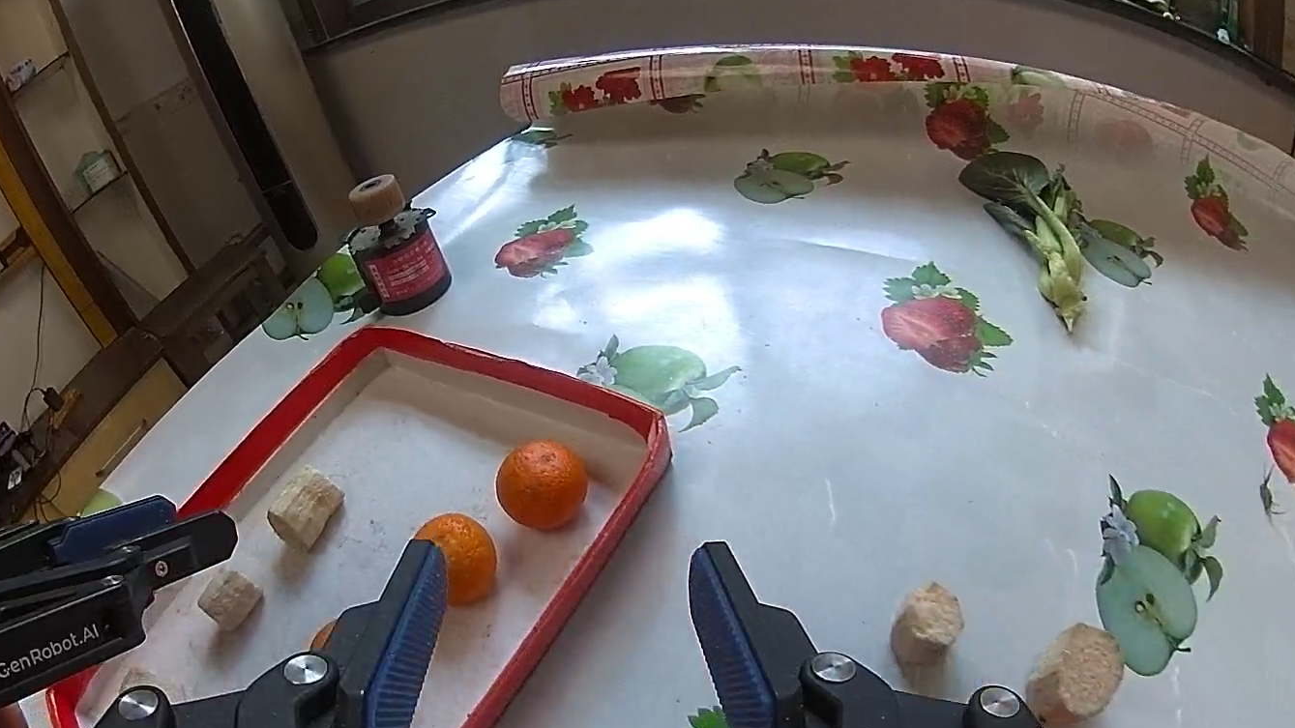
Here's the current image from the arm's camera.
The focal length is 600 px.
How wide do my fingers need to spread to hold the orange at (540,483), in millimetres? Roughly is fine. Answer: approximately 35 mm
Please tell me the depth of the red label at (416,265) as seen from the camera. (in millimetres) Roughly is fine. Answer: approximately 381 mm
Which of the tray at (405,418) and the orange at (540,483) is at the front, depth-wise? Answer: the orange
